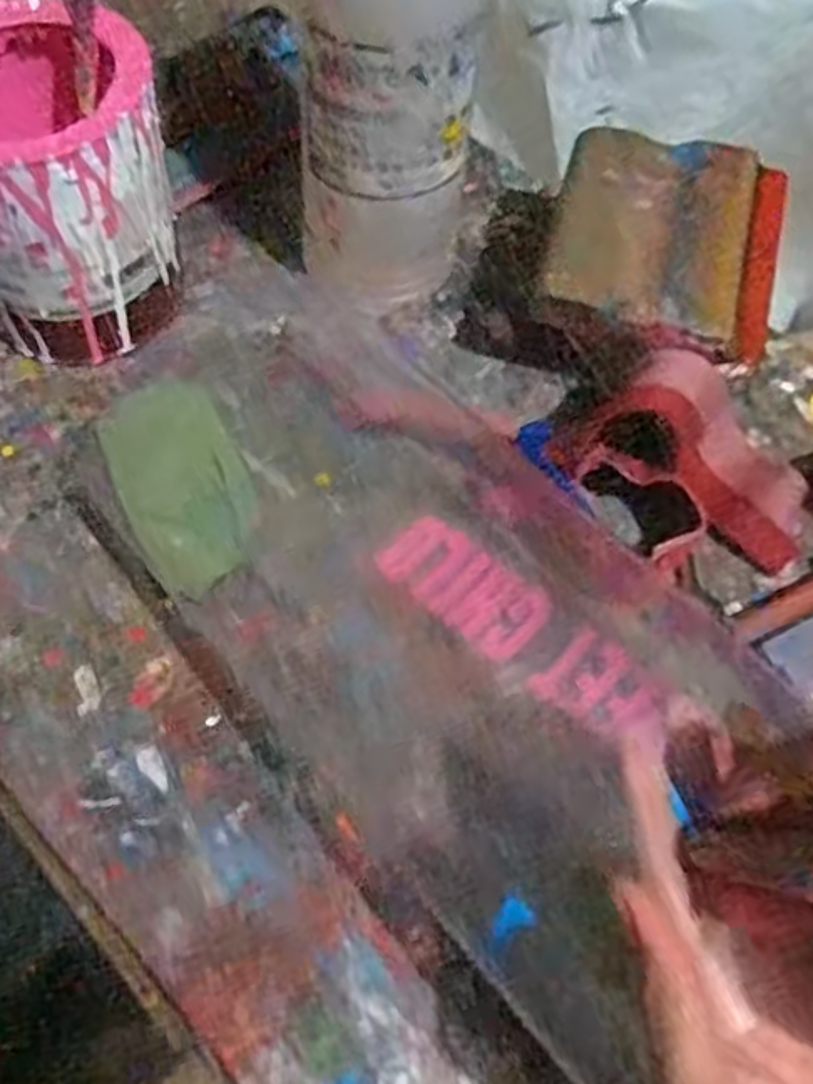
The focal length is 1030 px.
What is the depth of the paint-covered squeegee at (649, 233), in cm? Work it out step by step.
Endpoints: (549, 222), (779, 260)
Real span ~ 10.9 cm
Apparent span = sqrt((779 - 549)**2 + (260 - 222)**2) = 233 px
Depth = focal length * real span / apparent span = 1030 * 10.9 / 233 = 48.2 cm
